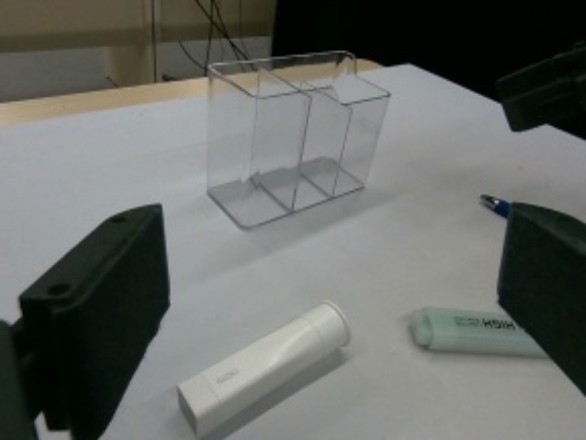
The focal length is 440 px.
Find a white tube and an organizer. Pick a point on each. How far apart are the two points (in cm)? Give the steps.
White tube: pixel (264, 365), depth ≈ 20.5 cm
Organizer: pixel (297, 136), depth ≈ 29.4 cm
Offset in the image plane ≈ 12.0 cm
Depth offset = 29.4 − 20.5 = 8.9 cm
Distance = √(offset in the image plane² + depth offset²) = √(12.0² + 8.9²) = 14.9 cm
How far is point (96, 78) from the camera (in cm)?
207.8
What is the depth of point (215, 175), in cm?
32.3
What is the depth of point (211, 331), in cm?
23.9
